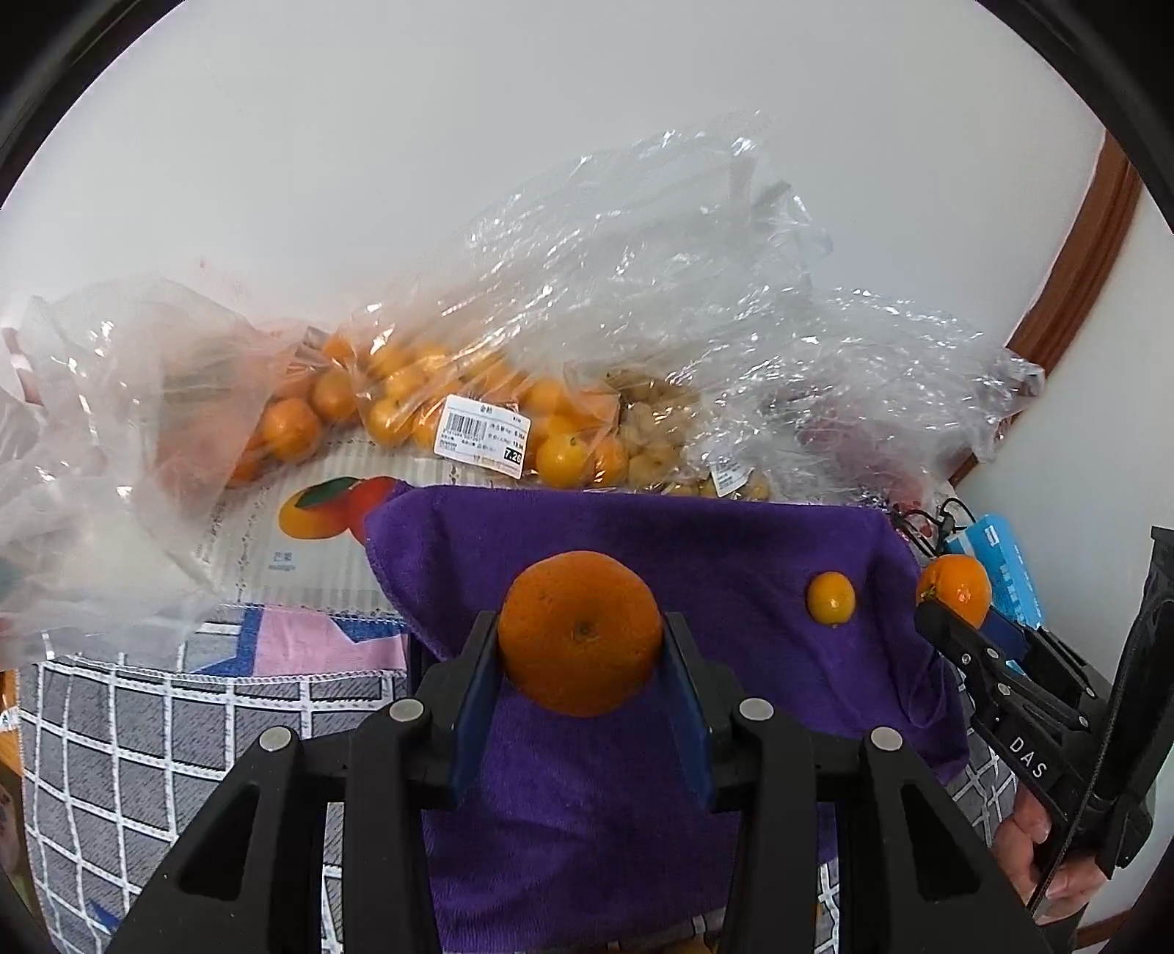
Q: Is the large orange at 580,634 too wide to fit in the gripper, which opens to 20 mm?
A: Yes
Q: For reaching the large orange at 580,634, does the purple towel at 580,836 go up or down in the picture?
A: up
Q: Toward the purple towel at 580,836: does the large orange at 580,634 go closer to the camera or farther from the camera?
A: farther
